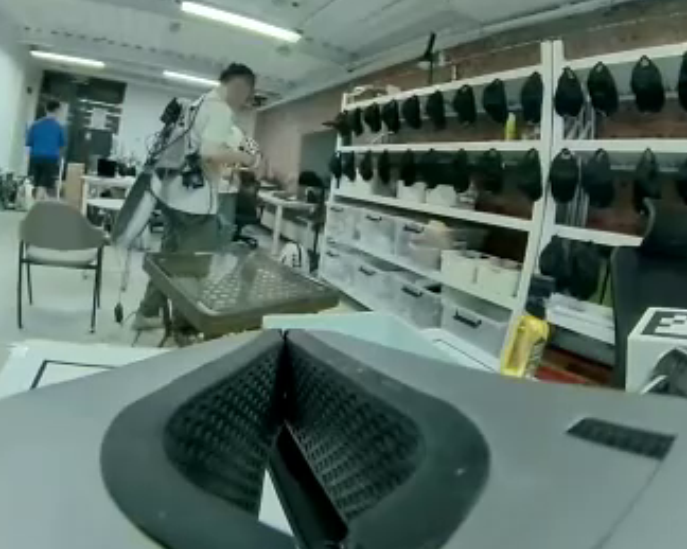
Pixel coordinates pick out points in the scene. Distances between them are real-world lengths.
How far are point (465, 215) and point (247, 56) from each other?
3.942 meters

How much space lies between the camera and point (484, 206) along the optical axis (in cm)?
244.6

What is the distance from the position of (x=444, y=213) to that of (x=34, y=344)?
2251 millimetres

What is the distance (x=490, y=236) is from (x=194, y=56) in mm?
4826

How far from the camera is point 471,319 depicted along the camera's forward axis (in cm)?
198.0

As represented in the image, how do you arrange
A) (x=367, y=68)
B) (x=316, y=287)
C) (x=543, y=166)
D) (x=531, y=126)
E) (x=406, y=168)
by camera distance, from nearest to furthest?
(x=316, y=287), (x=543, y=166), (x=531, y=126), (x=406, y=168), (x=367, y=68)

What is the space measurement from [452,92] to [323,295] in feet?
5.749

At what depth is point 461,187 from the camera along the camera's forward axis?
2.018m

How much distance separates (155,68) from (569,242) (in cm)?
541.7

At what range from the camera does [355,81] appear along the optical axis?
3887 millimetres

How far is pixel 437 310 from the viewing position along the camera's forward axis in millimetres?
2248

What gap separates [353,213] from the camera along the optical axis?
295.6 centimetres

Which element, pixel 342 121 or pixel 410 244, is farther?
pixel 342 121

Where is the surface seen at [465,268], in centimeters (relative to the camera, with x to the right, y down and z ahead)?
(77.4, -1.9, 207.7)

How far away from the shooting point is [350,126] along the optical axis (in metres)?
2.903

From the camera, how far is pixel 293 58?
388.6cm

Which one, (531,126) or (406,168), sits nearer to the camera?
(531,126)

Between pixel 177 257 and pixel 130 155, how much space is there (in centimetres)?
399.9

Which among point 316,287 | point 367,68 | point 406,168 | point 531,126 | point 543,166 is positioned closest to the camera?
point 316,287

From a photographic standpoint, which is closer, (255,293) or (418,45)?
(255,293)

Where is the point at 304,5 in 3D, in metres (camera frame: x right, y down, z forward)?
(-0.309, -2.793, 2.567)

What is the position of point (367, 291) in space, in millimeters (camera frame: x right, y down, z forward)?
(208, 147, 2841)

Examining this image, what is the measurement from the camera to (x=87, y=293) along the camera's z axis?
6.654 feet
